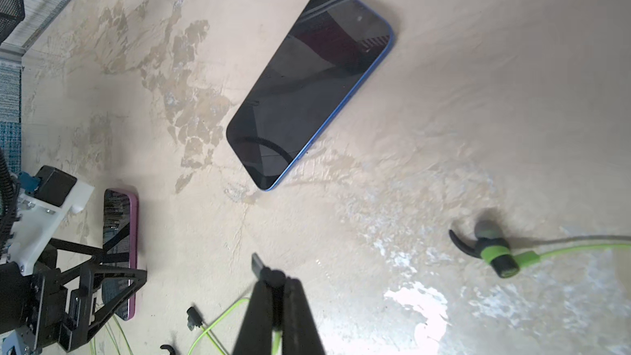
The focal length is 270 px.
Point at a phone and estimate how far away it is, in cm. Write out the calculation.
Position in the image: (339, 40)
Edges: (244, 167), (364, 5)
Span in pixels = √((364 − 244)² + (167 − 5)²) = 202 px
Actual span ≈ 14.9 cm
Depth = focal length × actual span / span in pixels = 270 × 14.9 / 202 = 19.9 cm
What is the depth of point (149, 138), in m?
0.337
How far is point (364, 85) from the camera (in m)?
0.193
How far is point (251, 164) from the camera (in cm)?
23.8
